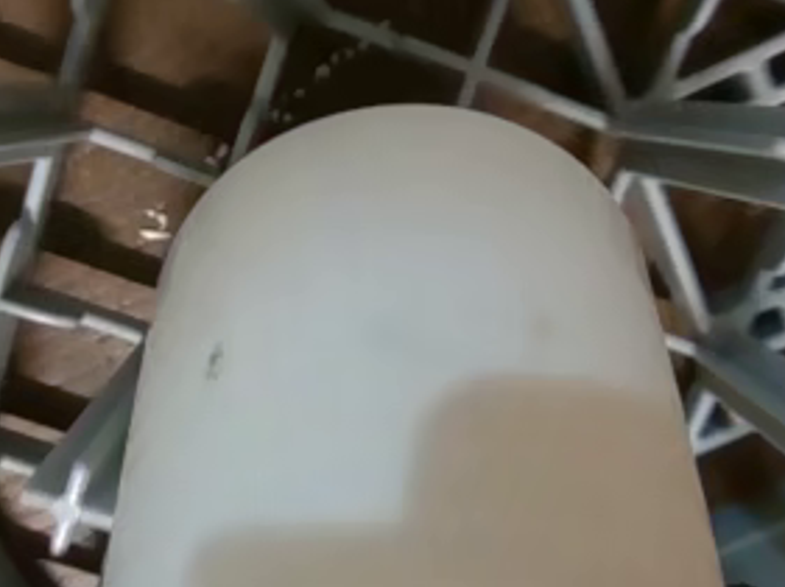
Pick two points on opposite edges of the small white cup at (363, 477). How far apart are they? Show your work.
True size ≈ 5.6 cm
Endpoints: (124, 477), (697, 477)
Size in pixels = 697 - 124 = 573 px
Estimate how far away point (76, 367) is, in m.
0.206
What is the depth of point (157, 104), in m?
0.188
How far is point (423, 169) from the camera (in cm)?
9.9
